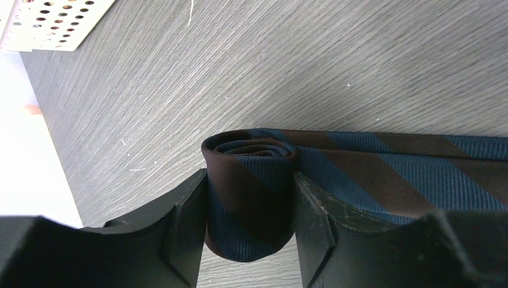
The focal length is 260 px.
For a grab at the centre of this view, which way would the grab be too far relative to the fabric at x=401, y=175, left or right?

left

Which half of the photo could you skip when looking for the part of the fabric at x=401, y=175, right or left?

left

